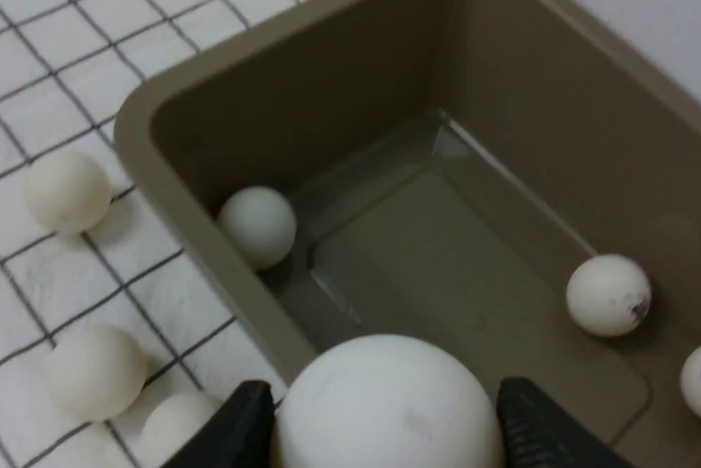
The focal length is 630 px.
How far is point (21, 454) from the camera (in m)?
0.288
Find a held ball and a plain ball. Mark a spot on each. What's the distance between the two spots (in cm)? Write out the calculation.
Held ball: at (384, 419), depth ≈ 9.7 cm
Plain ball: at (258, 226), depth ≈ 30.6 cm
Gap in the image plane ≈ 6.8 cm
Depth gap = 30.6 − 9.7 = 20.9 cm
Distance = √(gap in the image plane² + depth gap²) = √(6.8² + 20.9²) = 22.0 cm
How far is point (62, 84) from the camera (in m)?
0.412
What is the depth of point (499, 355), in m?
0.329
